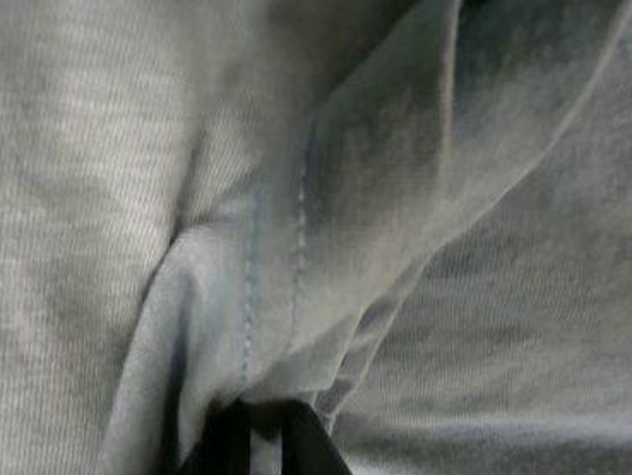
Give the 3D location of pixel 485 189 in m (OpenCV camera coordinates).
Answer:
(0.022, -0.006, 0.074)

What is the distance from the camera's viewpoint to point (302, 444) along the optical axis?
75 mm

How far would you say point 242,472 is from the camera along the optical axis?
0.081m

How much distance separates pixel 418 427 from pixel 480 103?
60mm

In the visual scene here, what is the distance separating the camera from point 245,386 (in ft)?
0.283

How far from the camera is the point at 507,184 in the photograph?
7.5 centimetres

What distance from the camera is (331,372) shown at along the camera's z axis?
89 millimetres

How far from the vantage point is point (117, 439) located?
83 mm

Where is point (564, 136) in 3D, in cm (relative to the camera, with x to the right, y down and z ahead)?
(3.2, -1.3, 7.4)

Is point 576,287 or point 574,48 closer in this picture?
point 574,48

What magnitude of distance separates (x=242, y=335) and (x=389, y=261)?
2.4 cm

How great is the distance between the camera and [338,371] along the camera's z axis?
3.53 inches

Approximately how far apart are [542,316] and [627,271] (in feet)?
0.044

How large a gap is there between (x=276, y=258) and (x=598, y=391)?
61 millimetres

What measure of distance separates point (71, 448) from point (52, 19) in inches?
2.41

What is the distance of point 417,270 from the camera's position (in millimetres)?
82

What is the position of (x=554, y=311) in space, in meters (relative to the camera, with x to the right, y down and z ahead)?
(0.036, 0.011, 0.087)

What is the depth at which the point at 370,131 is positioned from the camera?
0.069 metres

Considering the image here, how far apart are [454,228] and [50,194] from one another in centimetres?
5.5
